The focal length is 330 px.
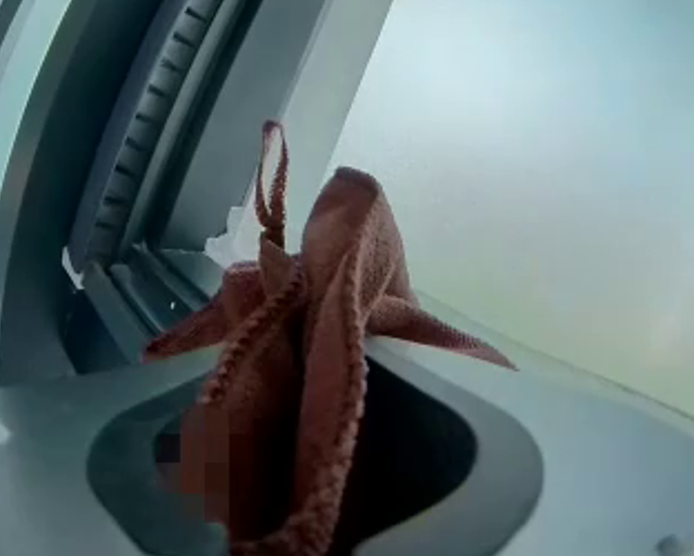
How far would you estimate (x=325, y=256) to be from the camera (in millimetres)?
101

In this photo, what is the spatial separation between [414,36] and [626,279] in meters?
0.160

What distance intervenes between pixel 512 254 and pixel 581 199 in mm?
39

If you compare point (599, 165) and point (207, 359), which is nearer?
point (207, 359)

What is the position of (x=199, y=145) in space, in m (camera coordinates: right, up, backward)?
(-0.079, 0.067, -0.157)

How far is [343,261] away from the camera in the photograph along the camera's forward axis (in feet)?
0.325

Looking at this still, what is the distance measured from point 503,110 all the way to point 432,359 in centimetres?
12.0

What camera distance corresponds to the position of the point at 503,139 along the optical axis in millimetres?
140

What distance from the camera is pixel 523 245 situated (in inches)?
5.60

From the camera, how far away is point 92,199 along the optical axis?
0.144 m

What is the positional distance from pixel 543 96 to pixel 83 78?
0.233m

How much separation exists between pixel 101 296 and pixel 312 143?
5.51 inches

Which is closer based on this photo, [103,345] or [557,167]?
[557,167]

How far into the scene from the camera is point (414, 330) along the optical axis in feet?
0.378

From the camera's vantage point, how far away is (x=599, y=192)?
12.6 cm

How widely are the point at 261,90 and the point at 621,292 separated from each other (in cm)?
20.8

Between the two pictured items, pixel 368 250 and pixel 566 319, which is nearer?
pixel 368 250

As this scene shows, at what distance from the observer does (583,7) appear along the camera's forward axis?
113 mm

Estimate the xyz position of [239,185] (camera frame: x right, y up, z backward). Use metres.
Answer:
(-0.067, 0.055, -0.195)

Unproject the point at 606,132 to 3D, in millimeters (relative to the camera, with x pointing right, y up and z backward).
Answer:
(118, 56, -120)

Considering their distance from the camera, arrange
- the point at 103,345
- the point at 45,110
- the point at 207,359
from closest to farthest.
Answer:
the point at 207,359 → the point at 45,110 → the point at 103,345

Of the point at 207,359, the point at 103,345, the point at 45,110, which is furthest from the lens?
the point at 103,345

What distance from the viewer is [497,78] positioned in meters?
0.138
